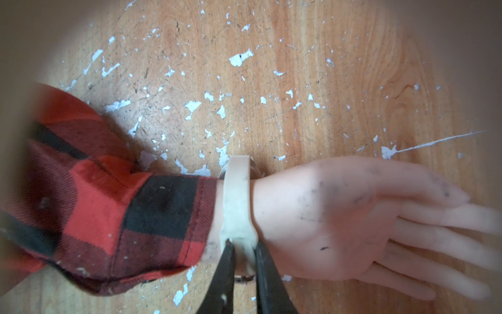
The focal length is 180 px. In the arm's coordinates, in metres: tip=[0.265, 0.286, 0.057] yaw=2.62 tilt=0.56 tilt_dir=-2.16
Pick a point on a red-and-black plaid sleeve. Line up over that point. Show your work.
Red-and-black plaid sleeve: pixel (117, 226)
Where the gripper would land: (246, 253)
Gap right in the image ≈ -0.066 m
Gap up in the image ≈ 0.014 m
Image right, in the arm's axes = (cos(yaw), sin(yaw)) = (cos(2.62), sin(2.62)) = (-0.867, 0.498)
Image up, in the arm's axes = (-sin(yaw), cos(yaw)) = (-0.498, -0.867)
Move = gap right * image right + gap up * image up = -0.066 * (-0.867, 0.498) + 0.014 * (-0.498, -0.867) = (0.050, -0.045) m
Goal = tip + move = (0.265, 0.286) + (0.050, -0.045) = (0.315, 0.241) m
Distance to move = sqrt(0.050^2 + (-0.045)^2) = 0.067 m
Already lined up (within 0.02 m)? 0.067 >= 0.02, so no
